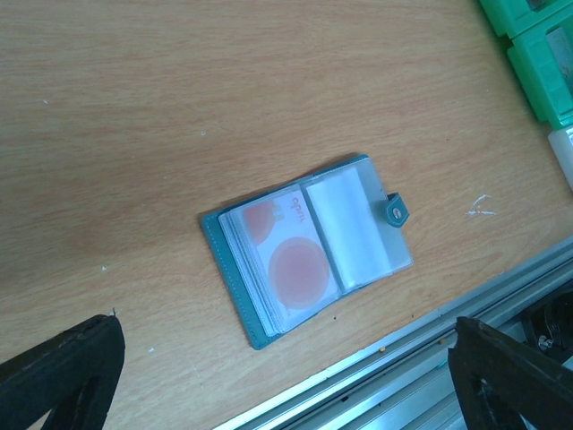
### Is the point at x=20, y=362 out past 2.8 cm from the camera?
Yep

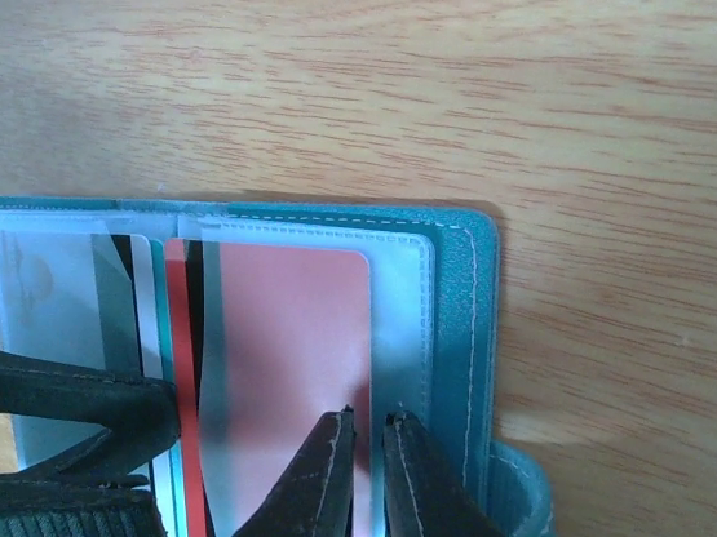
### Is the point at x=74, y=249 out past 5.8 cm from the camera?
Yep

